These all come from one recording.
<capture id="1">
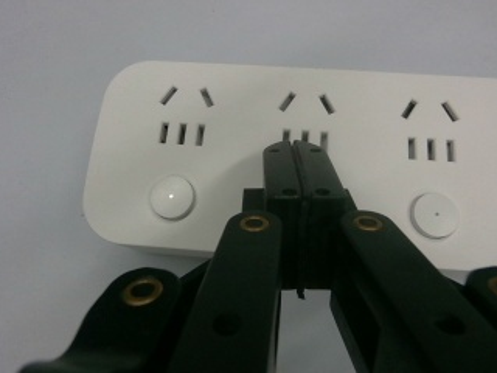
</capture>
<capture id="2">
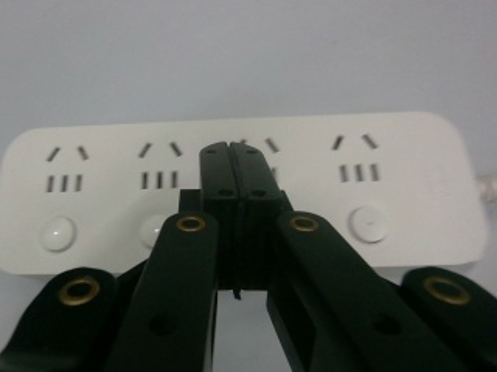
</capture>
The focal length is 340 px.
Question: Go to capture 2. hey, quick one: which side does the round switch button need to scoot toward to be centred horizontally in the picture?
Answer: left

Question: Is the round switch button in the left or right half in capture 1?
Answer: left

